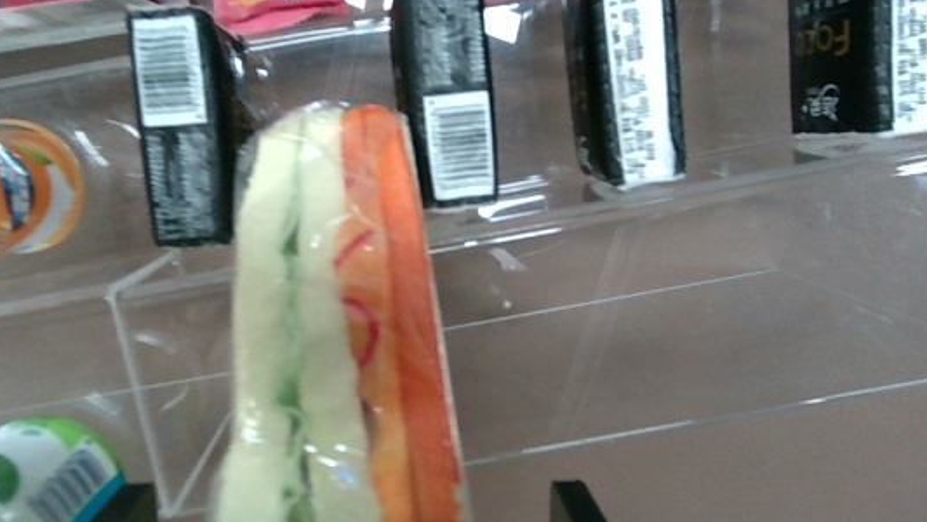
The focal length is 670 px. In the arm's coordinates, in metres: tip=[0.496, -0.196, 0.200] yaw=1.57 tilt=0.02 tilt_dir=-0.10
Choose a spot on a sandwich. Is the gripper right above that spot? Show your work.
Sandwich: at (343, 414)
Where the gripper would land: (360, 488)
Offset right in the picture: about -0.002 m
Offset up in the picture: about 0.021 m
Picture right, in the arm's axes = (cos(yaw), sin(yaw)) = (cos(1.57), sin(1.57)) = (0.001, 1.000)
Picture up, in the arm's axes = (-sin(yaw), cos(yaw)) = (-1.000, 0.001)
Move = offset right * picture right + offset up * picture up = -0.002 * (0.001, 1.000) + 0.021 * (-1.000, 0.001) = (-0.021, -0.002) m
Goal = tip + move = (0.496, -0.196) + (-0.021, -0.002) = (0.475, -0.198) m
Distance to move = sqrt((-0.021)^2 + (-0.002)^2) = 0.021 m
Lined up (within 0.02 m)? 0.021 >= 0.02, so no
